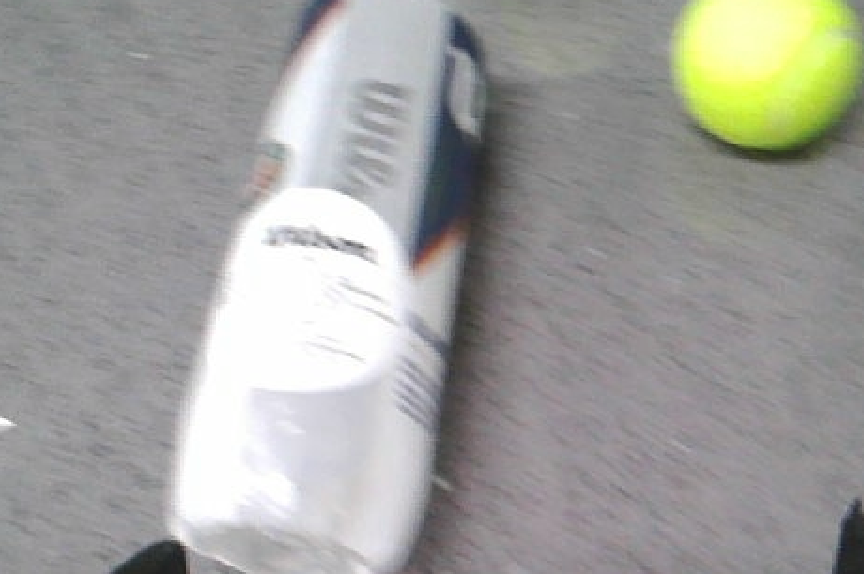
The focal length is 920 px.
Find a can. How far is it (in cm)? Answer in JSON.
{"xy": [320, 374], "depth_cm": 26.4}
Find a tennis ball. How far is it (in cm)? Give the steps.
Pixel: (767, 42)
Edges: (672, 49), (861, 66)
Span in the image = √((861 - 672)² + (66 - 49)²) = 190 px
Physical span ≈ 7.0 cm
Distance = focal length · physical span / span in the image = 920 · 7.0 / 190 = 33.9 cm
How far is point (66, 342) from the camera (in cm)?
35.6
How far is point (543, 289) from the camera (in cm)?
35.4
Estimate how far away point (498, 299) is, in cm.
35.3
